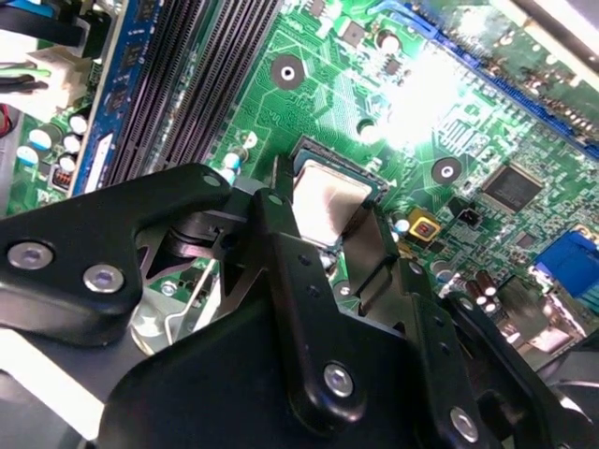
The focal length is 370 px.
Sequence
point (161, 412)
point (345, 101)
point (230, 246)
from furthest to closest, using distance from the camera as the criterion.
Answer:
point (345, 101) > point (230, 246) > point (161, 412)

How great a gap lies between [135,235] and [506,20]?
3.17 inches

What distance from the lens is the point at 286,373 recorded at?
66mm

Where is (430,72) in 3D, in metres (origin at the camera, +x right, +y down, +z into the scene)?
(0.047, -0.054, 0.132)

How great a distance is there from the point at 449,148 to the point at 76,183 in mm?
137

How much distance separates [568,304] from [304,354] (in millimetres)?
153

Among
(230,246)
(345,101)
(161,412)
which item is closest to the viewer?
(161,412)

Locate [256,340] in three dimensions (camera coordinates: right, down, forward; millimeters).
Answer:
(-8, 23, 71)

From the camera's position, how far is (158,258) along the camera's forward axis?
0.10 meters

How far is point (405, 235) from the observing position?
0.541 feet

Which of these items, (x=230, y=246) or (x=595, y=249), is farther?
(x=595, y=249)

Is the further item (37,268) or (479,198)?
(479,198)

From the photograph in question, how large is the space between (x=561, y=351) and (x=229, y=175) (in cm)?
15.7

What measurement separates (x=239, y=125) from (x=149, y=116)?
33mm

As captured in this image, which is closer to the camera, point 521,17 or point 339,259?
point 521,17

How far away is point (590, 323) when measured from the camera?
15.2 cm

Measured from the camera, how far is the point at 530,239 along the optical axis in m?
0.17

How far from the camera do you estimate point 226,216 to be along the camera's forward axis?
10.7 centimetres

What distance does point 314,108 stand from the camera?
13.9cm

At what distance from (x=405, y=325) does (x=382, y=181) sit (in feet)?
0.24

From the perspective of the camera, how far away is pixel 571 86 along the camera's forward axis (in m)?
0.07

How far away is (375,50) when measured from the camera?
128 mm

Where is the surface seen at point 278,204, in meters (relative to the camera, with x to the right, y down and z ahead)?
(-0.006, -0.005, 0.112)
